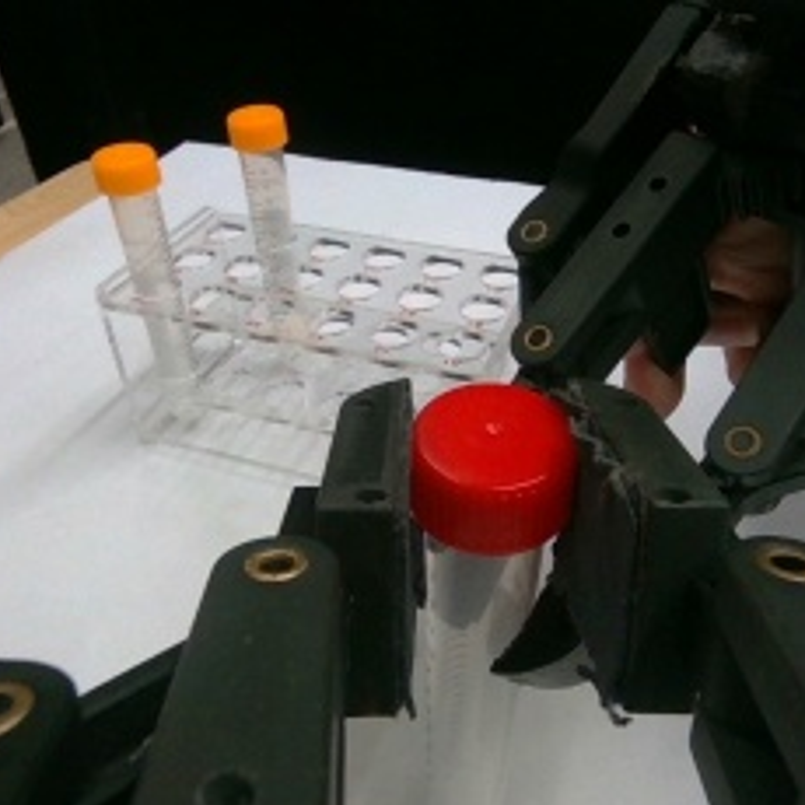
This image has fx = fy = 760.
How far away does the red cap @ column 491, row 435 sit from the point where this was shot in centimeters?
Roughly 8.6 centimetres

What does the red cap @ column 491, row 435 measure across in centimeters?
Roughly 1.8 centimetres

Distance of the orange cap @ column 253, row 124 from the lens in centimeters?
Roughly 27.9 centimetres

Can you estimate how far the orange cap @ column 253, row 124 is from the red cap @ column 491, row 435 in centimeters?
Roughly 23.3 centimetres

